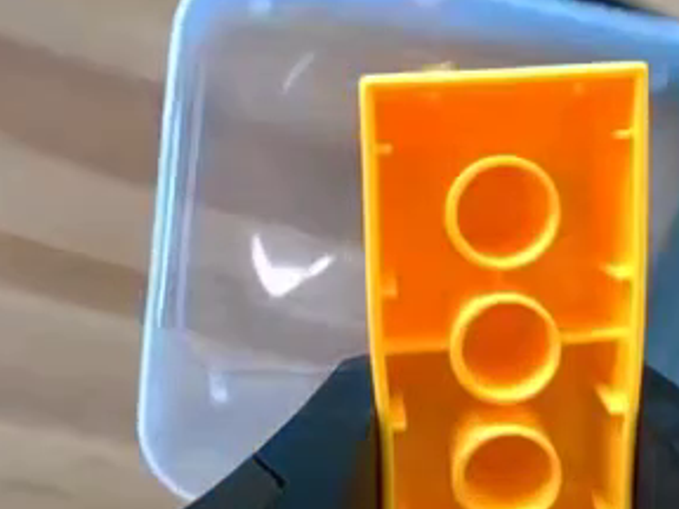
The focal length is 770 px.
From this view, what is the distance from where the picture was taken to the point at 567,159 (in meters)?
0.086

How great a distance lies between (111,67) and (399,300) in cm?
18.5

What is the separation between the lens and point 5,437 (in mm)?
260

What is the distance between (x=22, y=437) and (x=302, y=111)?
14.2 centimetres

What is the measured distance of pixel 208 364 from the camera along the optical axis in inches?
10.64

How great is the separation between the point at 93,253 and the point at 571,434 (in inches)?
7.80

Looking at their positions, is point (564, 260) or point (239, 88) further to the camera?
point (239, 88)

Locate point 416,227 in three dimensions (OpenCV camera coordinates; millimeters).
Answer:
(9, -3, 88)

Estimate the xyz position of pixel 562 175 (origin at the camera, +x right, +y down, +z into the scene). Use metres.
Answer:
(0.026, -0.009, 0.086)

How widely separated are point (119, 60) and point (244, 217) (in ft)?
0.206

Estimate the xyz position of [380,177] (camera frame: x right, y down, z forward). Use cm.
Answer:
(0.5, -0.9, 8.8)

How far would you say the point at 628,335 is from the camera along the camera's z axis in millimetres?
85

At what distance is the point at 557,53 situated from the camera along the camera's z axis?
0.895ft

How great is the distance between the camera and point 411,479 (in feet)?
0.297

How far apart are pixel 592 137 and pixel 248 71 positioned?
184 mm

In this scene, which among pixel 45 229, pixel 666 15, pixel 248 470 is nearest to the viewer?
pixel 248 470

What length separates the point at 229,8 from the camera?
248 mm

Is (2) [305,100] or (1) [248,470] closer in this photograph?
(1) [248,470]

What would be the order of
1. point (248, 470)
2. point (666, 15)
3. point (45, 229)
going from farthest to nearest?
point (666, 15) → point (45, 229) → point (248, 470)

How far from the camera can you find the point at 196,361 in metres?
0.269

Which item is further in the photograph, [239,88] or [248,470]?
[239,88]

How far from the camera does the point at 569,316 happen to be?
0.088m

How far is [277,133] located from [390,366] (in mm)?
181
